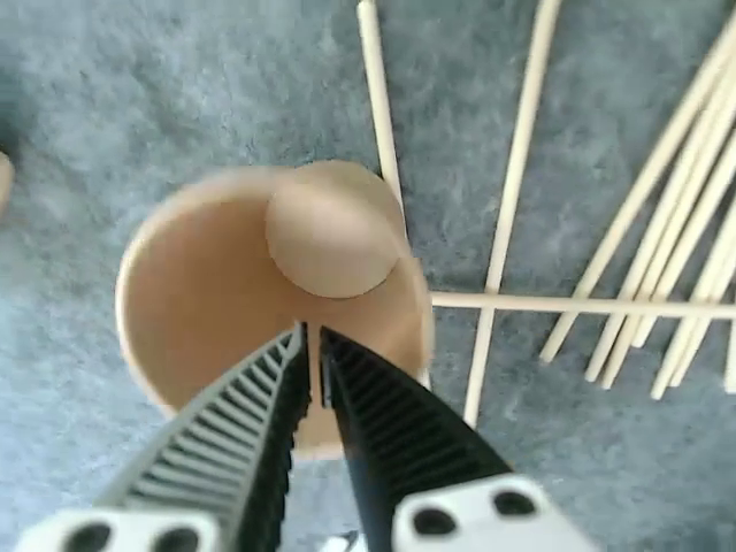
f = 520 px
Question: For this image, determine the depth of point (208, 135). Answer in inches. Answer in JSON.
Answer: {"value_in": 7.6}

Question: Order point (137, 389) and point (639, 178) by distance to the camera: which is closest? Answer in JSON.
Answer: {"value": "point (639, 178)"}

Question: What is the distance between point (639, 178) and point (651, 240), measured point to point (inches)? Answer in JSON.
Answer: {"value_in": 1.0}

